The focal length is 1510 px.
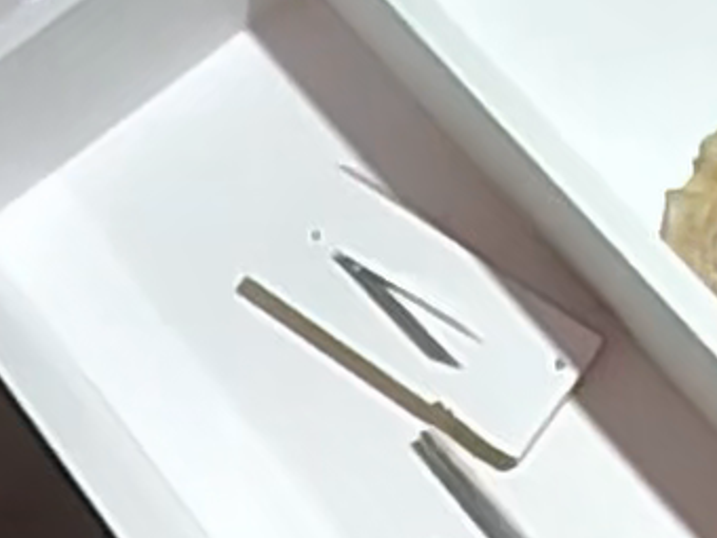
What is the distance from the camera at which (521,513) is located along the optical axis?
791mm

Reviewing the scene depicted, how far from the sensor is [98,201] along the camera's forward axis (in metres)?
0.876

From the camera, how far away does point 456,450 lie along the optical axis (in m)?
0.806

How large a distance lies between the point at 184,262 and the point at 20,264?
0.088m

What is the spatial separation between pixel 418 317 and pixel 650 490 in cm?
15.7

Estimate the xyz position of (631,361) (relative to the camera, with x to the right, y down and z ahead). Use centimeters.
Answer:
(14.5, 4.9, 79.1)

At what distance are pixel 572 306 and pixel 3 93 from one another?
1.081ft

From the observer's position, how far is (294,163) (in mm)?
875

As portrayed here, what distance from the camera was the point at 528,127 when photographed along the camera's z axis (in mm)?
753

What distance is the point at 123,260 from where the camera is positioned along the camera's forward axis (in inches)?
34.00

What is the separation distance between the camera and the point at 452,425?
80.6 centimetres

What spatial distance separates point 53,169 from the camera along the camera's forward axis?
89.4 cm

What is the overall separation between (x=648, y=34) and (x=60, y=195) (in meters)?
0.353

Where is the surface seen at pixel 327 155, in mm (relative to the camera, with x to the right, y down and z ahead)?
(-16, -64, 876)

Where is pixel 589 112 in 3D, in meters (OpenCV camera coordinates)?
(0.134, -0.090, 0.869)

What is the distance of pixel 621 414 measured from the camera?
0.790 metres
